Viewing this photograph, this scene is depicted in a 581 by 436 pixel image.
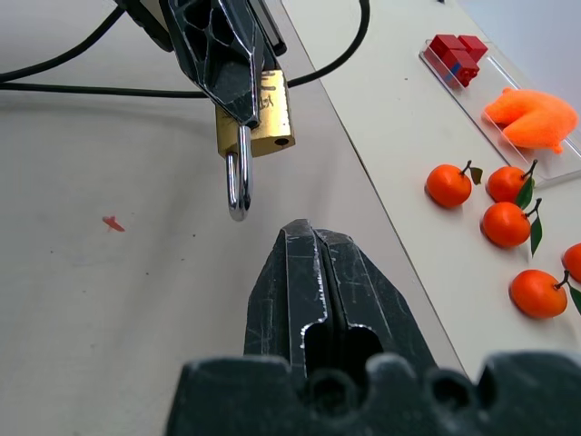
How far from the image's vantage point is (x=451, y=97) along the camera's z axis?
17.93 inches

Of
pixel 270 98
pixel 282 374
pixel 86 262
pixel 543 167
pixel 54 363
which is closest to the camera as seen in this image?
pixel 282 374

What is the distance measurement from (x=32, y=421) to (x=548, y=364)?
0.662ft

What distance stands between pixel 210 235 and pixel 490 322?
0.733ft

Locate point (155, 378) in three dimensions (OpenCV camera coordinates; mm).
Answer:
(-69, 84, 187)

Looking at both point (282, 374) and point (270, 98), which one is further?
point (270, 98)

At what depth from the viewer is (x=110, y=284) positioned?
20.4 centimetres

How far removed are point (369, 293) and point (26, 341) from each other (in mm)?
187

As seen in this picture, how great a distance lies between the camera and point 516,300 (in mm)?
293

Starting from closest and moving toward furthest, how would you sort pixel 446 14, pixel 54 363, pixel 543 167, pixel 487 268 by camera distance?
1. pixel 54 363
2. pixel 487 268
3. pixel 543 167
4. pixel 446 14

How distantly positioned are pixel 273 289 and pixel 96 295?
0.552 ft

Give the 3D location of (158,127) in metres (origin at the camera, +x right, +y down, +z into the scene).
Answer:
(-0.100, -0.069, 0.277)

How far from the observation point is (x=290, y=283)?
67 mm

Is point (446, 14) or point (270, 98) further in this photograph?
point (446, 14)

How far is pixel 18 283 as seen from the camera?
18.8 centimetres

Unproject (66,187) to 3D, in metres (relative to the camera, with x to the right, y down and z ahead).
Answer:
(-0.140, -0.019, 0.226)

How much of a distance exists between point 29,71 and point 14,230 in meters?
0.126

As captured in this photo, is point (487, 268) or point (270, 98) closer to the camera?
point (270, 98)

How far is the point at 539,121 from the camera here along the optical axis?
413 millimetres

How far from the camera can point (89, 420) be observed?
0.168m

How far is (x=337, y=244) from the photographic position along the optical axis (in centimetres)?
7.9

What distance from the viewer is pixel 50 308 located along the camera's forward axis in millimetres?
187

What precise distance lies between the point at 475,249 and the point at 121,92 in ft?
1.058
